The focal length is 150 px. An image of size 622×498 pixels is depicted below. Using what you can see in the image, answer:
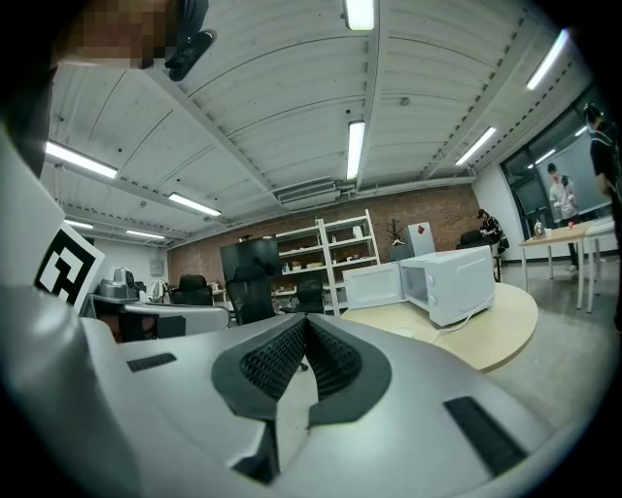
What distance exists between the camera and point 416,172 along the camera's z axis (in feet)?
10.194

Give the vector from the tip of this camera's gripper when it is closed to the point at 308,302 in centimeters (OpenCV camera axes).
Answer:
(2.6, 92.9, 236.3)

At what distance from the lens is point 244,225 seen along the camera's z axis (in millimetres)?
4259

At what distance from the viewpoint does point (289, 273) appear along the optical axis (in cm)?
316.8

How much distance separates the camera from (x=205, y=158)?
1868 millimetres

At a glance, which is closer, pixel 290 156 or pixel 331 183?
pixel 290 156

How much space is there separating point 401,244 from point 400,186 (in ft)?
4.832

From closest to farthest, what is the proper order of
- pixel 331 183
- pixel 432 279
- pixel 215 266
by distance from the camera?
1. pixel 432 279
2. pixel 331 183
3. pixel 215 266

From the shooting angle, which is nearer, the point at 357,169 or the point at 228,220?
the point at 357,169

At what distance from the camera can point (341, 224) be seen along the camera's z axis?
10.197 ft

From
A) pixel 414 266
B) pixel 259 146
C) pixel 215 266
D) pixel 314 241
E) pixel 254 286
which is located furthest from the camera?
pixel 215 266

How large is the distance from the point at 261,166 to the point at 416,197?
380.7 cm

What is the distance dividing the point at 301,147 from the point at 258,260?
6.745 ft

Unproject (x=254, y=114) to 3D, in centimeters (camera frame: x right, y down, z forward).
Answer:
(-65.4, -161.5, 139.4)

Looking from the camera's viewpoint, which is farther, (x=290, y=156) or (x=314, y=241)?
(x=314, y=241)

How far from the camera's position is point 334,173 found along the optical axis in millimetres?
2948

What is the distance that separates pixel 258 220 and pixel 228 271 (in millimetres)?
1940

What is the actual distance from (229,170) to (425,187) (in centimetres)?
462.4

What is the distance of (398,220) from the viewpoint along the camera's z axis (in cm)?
332.2

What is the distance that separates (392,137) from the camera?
1.986m

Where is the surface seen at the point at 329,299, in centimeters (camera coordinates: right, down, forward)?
(48.8, 115.9, 306.5)

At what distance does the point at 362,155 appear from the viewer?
84.88 inches

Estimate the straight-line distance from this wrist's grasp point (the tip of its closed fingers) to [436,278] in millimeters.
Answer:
574

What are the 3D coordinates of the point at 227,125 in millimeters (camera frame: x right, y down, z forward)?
(-1028, -1549, 1454)

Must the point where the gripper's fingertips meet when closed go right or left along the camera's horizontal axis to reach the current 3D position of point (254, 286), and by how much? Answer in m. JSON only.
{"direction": "left", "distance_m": 0.590}

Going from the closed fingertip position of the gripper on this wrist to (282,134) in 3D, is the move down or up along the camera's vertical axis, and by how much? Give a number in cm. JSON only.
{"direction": "up", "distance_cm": 164.4}

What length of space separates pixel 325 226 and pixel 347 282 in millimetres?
2267
